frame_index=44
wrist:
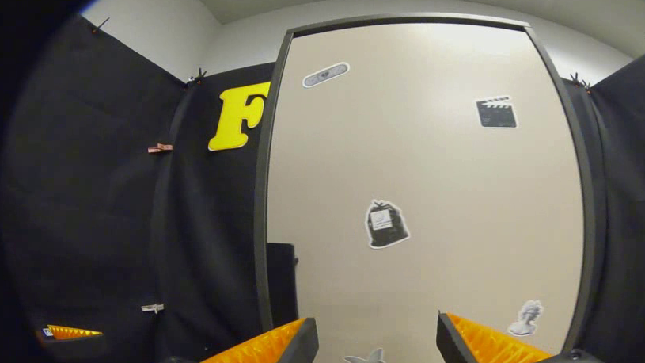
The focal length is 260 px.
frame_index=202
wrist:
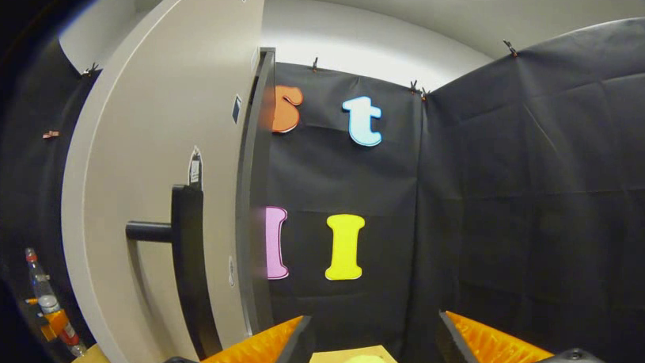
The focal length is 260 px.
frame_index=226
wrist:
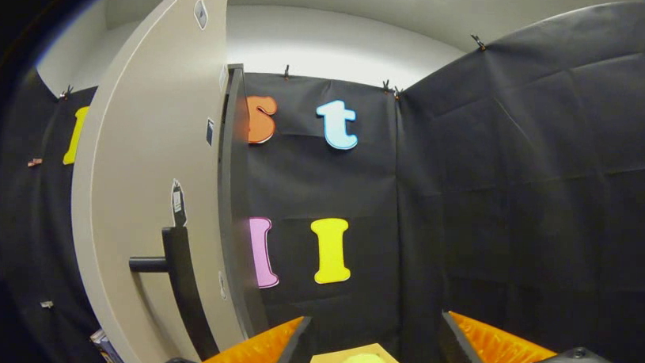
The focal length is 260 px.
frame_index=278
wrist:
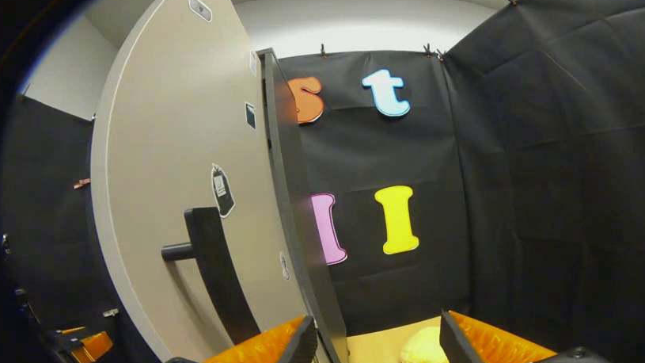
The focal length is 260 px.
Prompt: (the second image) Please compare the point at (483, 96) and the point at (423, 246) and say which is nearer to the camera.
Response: point at (483, 96)

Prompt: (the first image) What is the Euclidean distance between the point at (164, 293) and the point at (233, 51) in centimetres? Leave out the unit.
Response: 108.1

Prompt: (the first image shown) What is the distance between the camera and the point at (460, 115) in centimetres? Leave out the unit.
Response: 21.0

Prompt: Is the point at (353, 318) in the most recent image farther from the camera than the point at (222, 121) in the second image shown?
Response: yes

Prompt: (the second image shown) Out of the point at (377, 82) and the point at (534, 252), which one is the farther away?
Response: point at (377, 82)

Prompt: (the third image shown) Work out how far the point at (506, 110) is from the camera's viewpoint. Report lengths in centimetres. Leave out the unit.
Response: 54.3

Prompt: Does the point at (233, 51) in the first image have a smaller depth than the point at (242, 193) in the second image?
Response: no

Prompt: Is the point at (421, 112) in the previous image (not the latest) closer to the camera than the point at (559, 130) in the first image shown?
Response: no

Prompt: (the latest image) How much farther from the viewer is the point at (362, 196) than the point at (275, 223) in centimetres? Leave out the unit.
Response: 53.8

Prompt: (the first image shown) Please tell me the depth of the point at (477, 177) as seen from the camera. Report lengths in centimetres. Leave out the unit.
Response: 19.3

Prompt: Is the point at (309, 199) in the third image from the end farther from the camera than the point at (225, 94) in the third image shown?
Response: yes

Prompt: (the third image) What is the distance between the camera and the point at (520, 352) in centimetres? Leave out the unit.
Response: 5.7

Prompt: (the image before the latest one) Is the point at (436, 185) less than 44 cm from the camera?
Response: no

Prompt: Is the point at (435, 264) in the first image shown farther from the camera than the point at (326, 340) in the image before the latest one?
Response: no

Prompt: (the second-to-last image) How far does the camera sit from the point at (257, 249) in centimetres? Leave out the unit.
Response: 83.8

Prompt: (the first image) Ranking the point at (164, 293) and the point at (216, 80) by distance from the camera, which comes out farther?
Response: point at (216, 80)

